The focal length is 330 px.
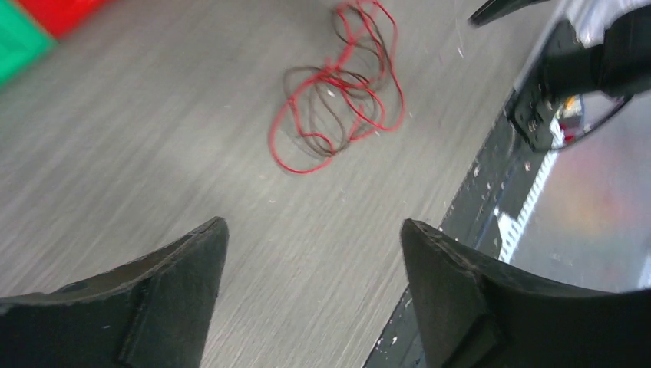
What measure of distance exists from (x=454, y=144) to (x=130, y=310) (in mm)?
376

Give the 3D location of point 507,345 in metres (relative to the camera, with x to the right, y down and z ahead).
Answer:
(0.038, 0.034, 0.069)

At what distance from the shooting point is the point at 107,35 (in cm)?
23.0

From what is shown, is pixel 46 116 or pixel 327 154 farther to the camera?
pixel 327 154

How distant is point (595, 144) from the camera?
0.528 meters

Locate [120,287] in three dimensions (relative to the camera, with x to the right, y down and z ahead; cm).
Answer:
(-4.5, 2.3, 7.3)

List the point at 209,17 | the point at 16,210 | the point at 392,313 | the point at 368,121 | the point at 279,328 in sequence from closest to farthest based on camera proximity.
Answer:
the point at 16,210
the point at 209,17
the point at 279,328
the point at 368,121
the point at 392,313

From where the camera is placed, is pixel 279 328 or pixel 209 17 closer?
pixel 209 17

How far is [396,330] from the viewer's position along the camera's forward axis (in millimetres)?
346

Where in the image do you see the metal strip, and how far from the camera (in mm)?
(531, 201), 448 mm

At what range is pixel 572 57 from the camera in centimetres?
41.7

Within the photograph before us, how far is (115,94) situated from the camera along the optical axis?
0.232 m

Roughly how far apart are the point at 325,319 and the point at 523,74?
40.7 cm

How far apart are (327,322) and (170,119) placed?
0.729 ft

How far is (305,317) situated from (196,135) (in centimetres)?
18.3

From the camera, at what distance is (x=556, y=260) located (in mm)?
473

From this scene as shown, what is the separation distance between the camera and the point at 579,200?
1.651 ft

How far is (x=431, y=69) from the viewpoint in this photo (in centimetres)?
36.9
